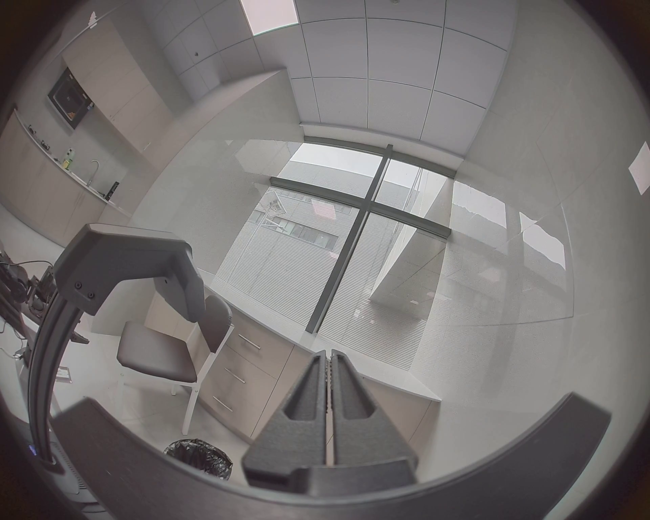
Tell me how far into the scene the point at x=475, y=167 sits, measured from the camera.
about 43.3 inches
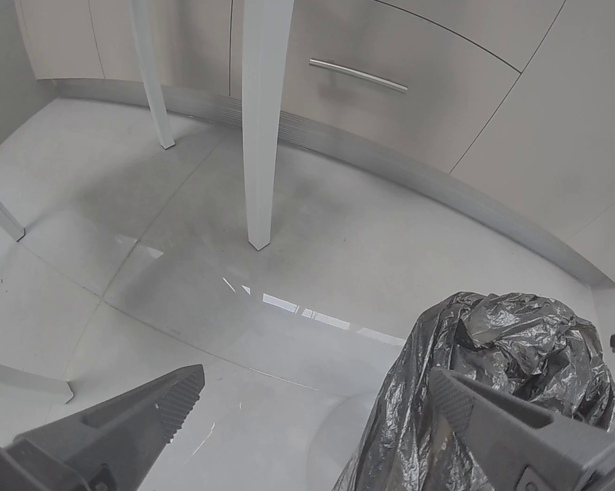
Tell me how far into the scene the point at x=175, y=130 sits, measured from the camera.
about 19.9 inches
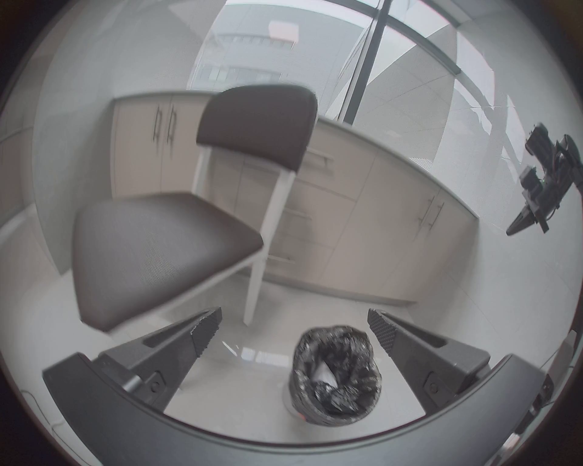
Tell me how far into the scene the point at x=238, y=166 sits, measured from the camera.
about 20.8 inches
